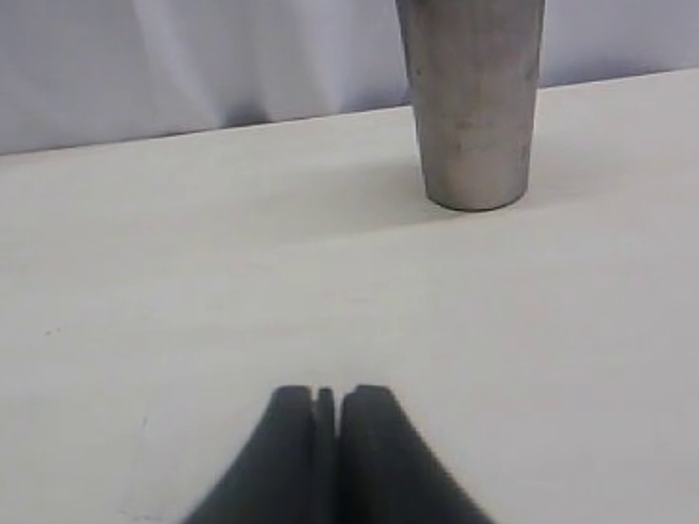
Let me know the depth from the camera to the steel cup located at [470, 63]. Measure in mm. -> It's about 486 millimeters away.
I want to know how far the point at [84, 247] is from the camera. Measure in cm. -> Looks like 56.5 centimeters.
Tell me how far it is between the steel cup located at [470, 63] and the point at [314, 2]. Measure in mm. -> It's about 202 millimeters.
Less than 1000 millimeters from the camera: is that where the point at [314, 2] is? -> yep
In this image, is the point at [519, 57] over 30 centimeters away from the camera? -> yep
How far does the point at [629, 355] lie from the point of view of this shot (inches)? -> It's about 16.6 inches away.
